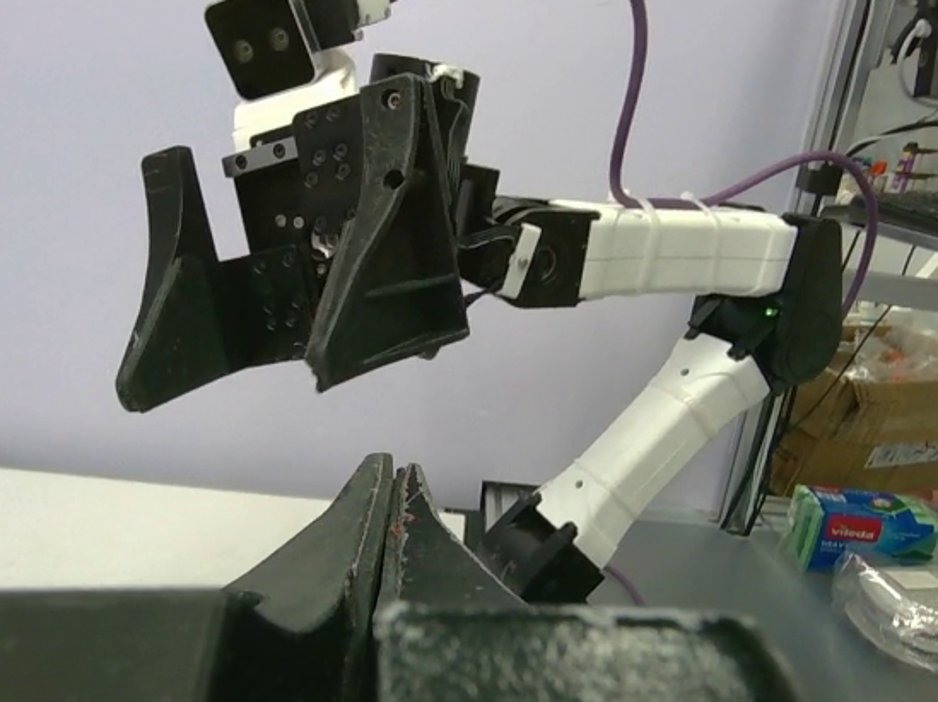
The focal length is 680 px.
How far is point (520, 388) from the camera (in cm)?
80.4
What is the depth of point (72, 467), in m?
0.91
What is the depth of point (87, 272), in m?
0.80
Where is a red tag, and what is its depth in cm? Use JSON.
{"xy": [846, 526], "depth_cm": 69.2}
